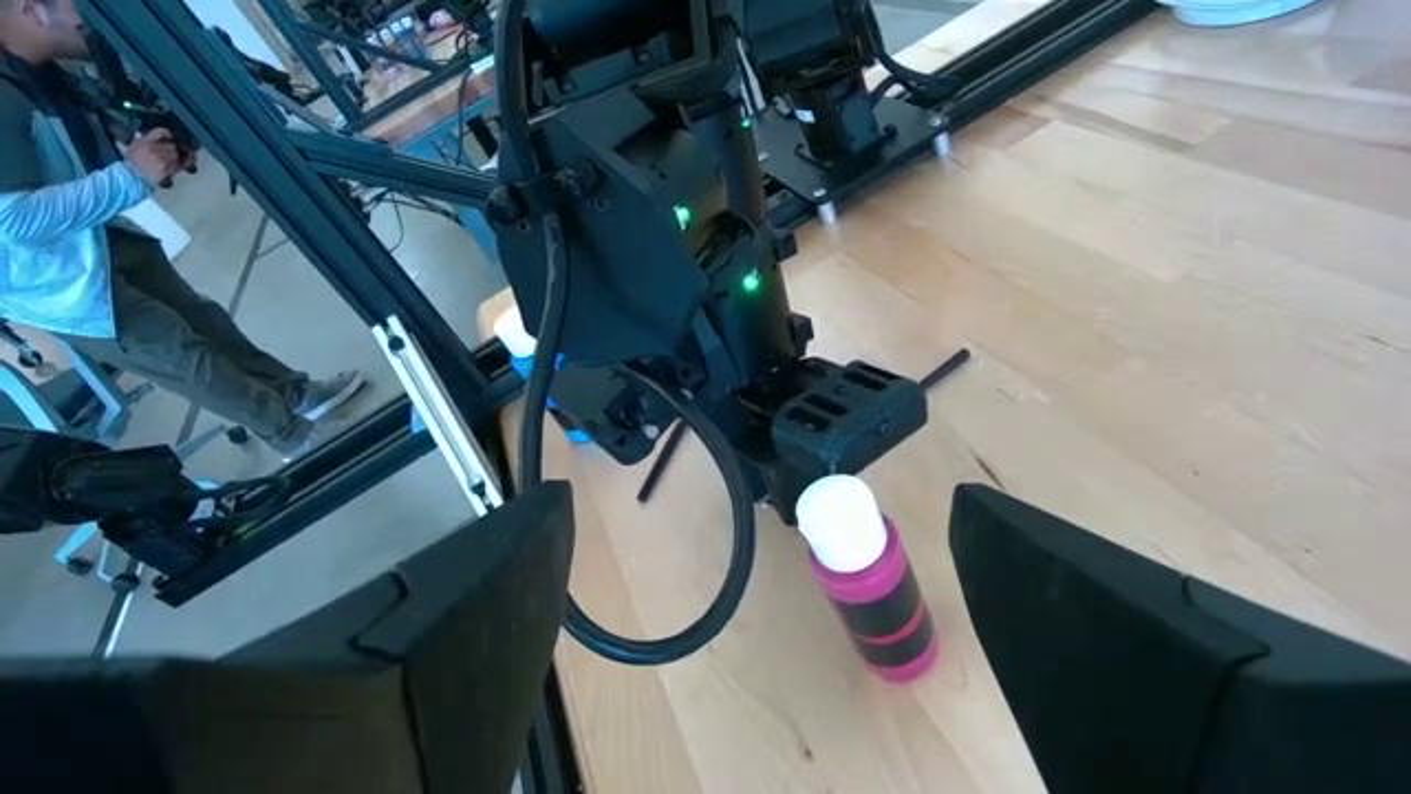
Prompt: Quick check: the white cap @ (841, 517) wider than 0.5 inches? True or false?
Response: true

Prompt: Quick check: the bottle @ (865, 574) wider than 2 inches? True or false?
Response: false

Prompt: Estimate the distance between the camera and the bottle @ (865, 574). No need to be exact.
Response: Estimated at 10 inches.

